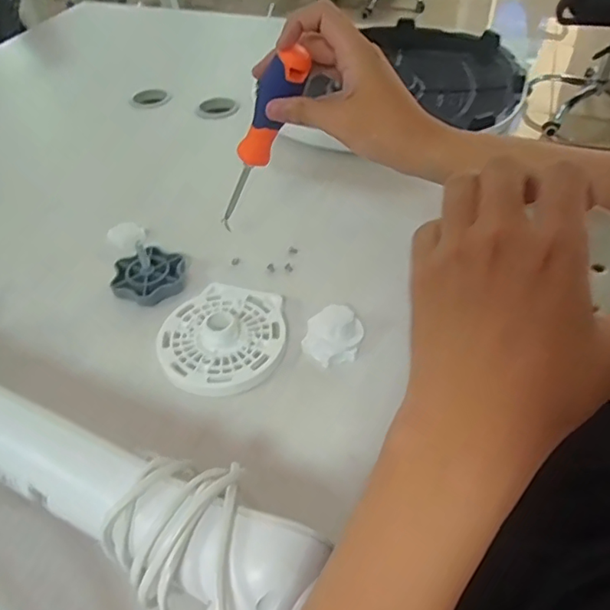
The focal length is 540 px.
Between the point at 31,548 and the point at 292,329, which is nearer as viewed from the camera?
the point at 31,548

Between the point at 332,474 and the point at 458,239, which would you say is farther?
the point at 332,474

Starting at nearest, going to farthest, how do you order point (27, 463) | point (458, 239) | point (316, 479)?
point (458, 239) < point (27, 463) < point (316, 479)

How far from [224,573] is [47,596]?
0.15 meters

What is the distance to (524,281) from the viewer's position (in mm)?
214

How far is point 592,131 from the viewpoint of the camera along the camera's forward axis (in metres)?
2.46

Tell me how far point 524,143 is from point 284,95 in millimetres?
176

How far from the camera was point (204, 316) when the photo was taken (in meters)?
0.52

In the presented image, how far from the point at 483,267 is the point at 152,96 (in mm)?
829

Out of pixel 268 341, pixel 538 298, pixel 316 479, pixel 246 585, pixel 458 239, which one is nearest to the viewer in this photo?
pixel 538 298

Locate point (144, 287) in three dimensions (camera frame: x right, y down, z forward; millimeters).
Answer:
(-163, -17, 546)

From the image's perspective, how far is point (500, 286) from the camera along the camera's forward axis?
0.22 meters

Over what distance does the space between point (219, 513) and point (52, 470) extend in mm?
127

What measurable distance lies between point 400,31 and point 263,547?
914mm

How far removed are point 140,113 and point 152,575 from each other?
769 mm

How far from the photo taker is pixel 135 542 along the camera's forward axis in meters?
0.33

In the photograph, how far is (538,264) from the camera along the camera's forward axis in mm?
215

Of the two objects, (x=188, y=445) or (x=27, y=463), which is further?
(x=188, y=445)

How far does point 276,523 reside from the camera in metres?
0.31

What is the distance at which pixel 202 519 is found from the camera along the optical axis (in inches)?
12.49

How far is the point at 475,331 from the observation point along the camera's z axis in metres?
0.21

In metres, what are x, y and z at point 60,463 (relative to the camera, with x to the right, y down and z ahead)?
(-0.164, 0.106, 0.360)

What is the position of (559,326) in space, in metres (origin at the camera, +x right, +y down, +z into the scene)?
(0.098, 0.008, 0.208)
